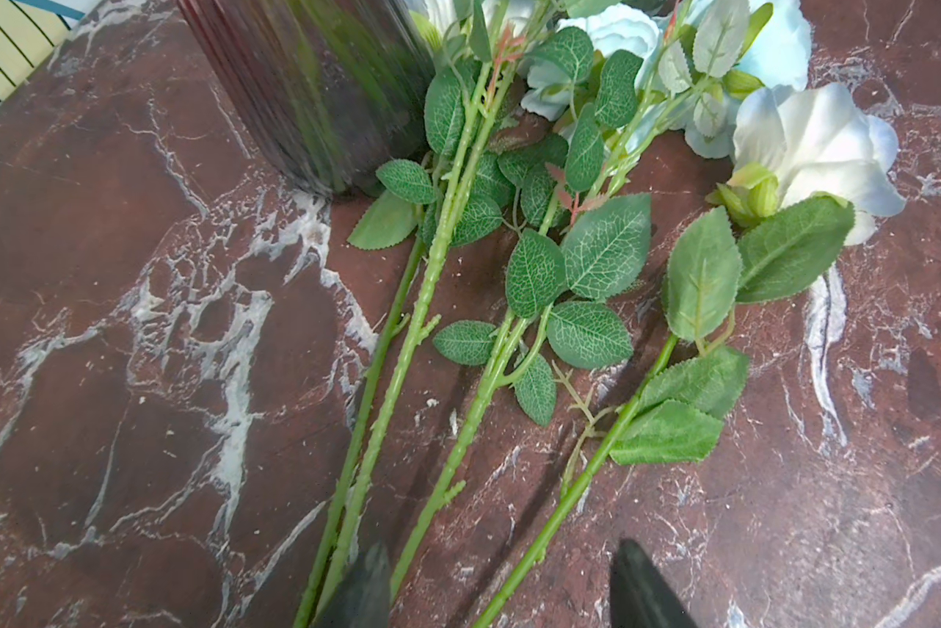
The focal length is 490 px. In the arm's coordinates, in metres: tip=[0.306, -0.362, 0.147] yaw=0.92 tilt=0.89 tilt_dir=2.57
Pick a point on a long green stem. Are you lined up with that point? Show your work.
Long green stem: at (569, 499)
Where the gripper would land if lowered straight down: (529, 534)
Error right in the image ~ 0.018 m
Error up in the image ~ 0.013 m
Image right, in the arm's axes = (cos(yaw), sin(yaw)) = (cos(0.92), sin(0.92)) = (0.606, 0.796)
Image up, in the arm's axes = (-sin(yaw), cos(yaw)) = (-0.796, 0.606)
Move = error right * image right + error up * image up = 0.018 * (0.606, 0.796) + 0.013 * (-0.796, 0.606) = (0.001, 0.022) m
New position = tip + move = (0.306, -0.362) + (0.001, 0.022) = (0.307, -0.340) m
Distance to move = sqrt(0.001**2 + 0.022**2) = 0.022 m
Lined up (within 0.02 m)? 0.022 >= 0.02, so no
